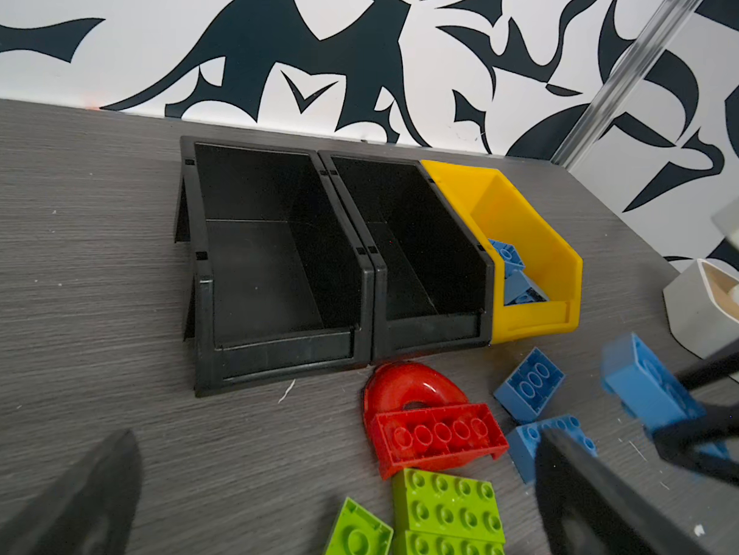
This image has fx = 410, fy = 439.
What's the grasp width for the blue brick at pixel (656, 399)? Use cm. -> 3.1cm
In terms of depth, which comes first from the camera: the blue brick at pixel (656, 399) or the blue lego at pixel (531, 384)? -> the blue brick
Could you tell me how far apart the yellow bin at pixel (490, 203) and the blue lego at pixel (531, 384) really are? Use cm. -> 20.8cm
